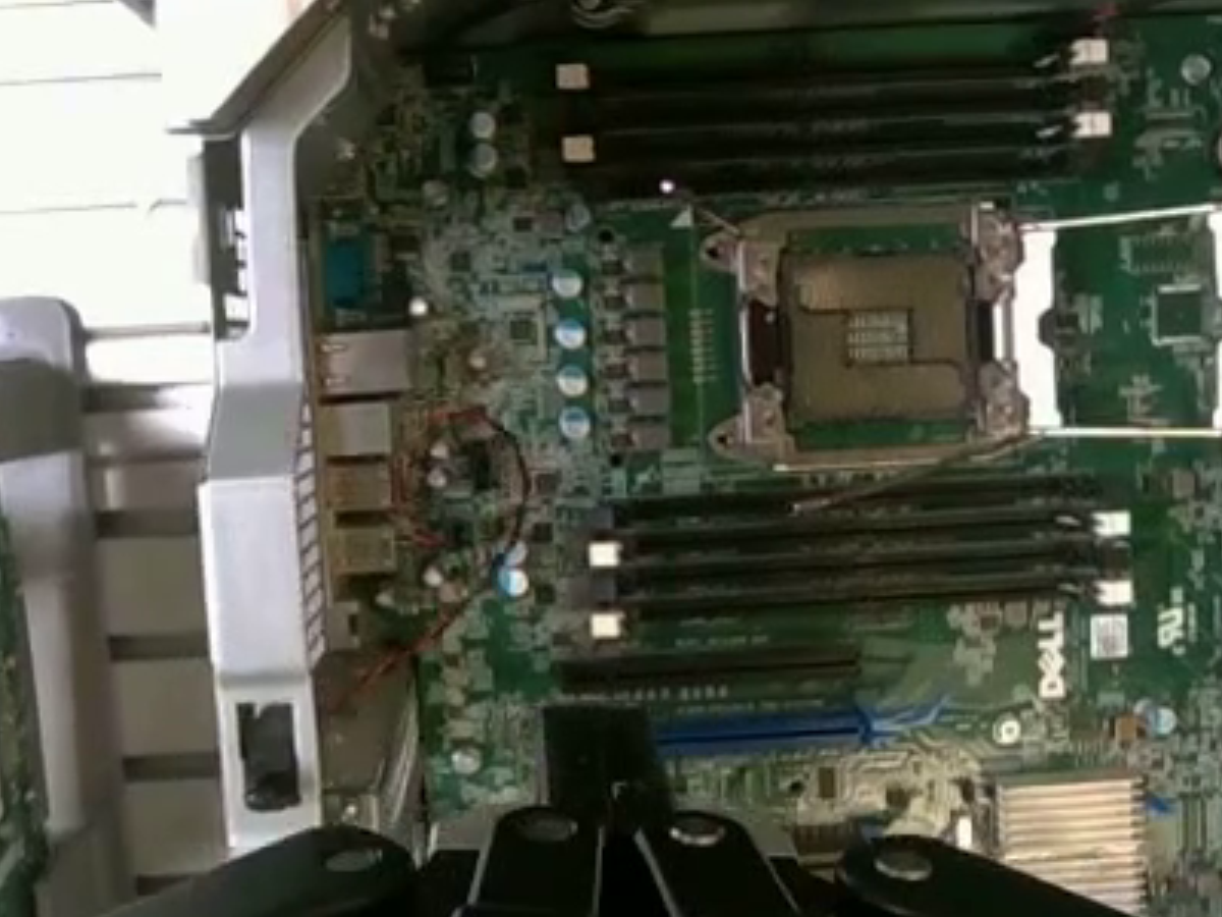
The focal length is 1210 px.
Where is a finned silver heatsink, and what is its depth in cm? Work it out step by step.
Location: (1070, 832)
Opposite edges: (997, 845), (1147, 845)
Size in the image = 1147 - 997 = 150 px
Actual size ≈ 4.4 cm
Distance from the camera = focal length * actual size / size in the image = 1210 * 4.4 / 150 = 35.5 cm
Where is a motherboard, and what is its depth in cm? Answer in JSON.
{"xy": [841, 398], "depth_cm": 35.5}
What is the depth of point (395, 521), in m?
0.35
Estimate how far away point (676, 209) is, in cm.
35.4
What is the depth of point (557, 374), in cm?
35.5
